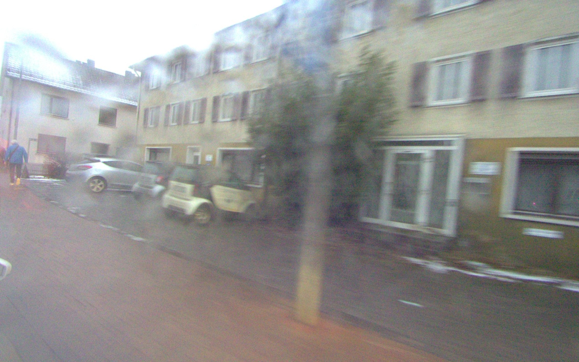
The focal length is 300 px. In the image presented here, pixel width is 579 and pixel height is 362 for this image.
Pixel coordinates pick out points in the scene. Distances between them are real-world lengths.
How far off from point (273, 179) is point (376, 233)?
329 centimetres

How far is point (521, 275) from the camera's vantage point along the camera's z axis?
19.6ft

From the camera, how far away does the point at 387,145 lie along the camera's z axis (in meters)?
8.69

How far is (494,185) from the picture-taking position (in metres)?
7.29

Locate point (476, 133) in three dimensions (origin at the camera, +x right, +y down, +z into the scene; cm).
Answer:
(473, -136, 756)

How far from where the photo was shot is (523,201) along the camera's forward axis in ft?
23.3

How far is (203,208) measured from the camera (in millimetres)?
7678

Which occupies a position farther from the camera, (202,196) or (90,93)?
(90,93)

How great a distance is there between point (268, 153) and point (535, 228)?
689 centimetres

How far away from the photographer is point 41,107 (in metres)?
20.8

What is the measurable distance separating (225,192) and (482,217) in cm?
667

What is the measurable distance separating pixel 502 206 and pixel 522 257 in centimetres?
118

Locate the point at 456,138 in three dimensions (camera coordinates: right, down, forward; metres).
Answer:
(4.15, -1.23, 7.46)

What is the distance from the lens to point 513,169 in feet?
23.1

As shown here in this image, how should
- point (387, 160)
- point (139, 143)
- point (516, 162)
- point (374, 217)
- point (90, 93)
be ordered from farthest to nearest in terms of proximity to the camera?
point (90, 93)
point (139, 143)
point (387, 160)
point (374, 217)
point (516, 162)

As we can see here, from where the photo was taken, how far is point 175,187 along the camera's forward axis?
8.00 m

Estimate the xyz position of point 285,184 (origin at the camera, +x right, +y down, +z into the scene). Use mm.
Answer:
(-143, -111, 7791)

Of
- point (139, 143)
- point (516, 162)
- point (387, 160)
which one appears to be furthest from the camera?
point (139, 143)

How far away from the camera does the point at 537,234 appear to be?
671cm

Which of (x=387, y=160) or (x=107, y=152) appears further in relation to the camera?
(x=107, y=152)

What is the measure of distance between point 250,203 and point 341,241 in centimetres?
314

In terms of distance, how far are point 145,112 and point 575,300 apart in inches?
835
